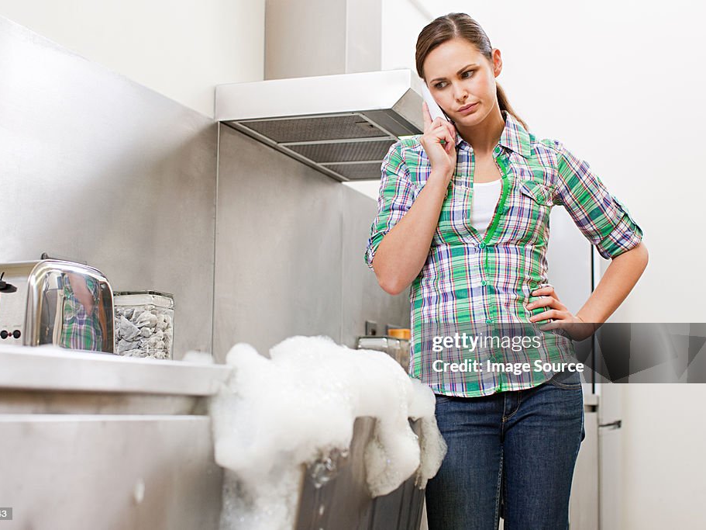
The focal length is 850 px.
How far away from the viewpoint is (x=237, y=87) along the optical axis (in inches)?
85.1

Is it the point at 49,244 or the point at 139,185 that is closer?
the point at 49,244

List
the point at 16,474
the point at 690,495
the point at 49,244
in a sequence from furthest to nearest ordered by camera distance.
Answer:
the point at 690,495 > the point at 49,244 > the point at 16,474

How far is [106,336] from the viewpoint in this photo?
1296mm

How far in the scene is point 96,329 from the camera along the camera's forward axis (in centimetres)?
127

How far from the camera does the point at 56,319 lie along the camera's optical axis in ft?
3.97

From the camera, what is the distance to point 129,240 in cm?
180

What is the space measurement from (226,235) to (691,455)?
213 cm

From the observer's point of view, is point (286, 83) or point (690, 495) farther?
point (690, 495)

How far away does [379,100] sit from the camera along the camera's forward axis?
6.60ft

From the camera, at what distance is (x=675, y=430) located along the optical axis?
11.0 ft

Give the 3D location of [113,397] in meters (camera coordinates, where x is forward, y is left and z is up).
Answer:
(0.67, 0.19, -0.11)

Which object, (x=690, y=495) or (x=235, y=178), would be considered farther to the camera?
(x=690, y=495)

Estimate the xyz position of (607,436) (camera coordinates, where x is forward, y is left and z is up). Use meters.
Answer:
(3.16, -0.94, -0.63)

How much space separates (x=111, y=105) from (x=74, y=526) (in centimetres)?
128

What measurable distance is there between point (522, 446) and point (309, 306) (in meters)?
1.51

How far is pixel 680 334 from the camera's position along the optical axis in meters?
3.42

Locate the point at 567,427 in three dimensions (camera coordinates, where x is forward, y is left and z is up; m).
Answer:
(1.16, -0.29, -0.22)

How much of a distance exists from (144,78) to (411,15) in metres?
1.77

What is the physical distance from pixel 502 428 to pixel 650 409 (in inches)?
96.6

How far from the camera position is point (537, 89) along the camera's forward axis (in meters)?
3.74

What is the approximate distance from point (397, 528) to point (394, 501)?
0.07 metres

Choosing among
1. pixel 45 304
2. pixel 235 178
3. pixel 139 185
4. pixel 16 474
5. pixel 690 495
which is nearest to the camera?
pixel 16 474
